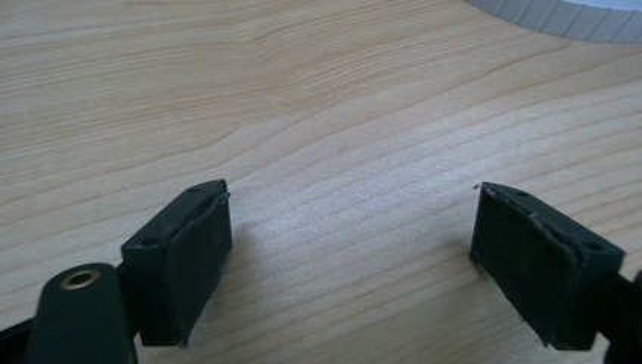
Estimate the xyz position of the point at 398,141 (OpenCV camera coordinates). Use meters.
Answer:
(0.030, -0.016, 0.128)

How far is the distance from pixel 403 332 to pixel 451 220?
41 mm

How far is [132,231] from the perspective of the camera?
0.362 ft

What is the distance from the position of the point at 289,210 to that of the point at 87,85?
0.346 feet

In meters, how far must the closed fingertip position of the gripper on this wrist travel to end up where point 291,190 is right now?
0.021

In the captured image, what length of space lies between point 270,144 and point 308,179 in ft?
0.069

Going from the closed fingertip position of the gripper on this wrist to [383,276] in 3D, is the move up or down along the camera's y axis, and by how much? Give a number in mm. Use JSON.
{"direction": "down", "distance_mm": 23}

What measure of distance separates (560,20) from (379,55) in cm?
8.7

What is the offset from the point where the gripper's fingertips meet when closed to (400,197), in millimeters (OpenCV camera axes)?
(19, -2, 4)

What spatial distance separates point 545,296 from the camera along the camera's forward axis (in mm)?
65

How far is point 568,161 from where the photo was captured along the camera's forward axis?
0.125 metres

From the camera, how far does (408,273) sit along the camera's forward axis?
10.5cm

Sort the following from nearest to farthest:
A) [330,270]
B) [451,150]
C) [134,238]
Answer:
[134,238]
[330,270]
[451,150]

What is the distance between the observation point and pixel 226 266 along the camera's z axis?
10.6 cm

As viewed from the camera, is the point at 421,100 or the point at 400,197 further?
the point at 421,100

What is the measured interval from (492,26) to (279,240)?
5.79 inches

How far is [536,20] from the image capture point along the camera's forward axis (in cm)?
15.6

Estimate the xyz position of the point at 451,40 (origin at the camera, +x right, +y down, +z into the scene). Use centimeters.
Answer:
(6.2, -6.8, 15.6)

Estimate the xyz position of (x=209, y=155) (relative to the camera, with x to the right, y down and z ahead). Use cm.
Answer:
(-4.2, -1.0, 12.4)

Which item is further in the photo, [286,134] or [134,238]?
[286,134]

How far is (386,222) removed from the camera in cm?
11.3

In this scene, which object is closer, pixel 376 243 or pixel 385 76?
pixel 376 243

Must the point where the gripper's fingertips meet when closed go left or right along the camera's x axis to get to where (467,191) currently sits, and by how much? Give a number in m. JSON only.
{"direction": "right", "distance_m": 0.043}

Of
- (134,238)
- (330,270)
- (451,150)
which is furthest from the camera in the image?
(451,150)

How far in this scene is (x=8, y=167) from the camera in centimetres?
12.0

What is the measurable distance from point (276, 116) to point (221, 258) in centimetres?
6.6

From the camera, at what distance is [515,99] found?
139 millimetres
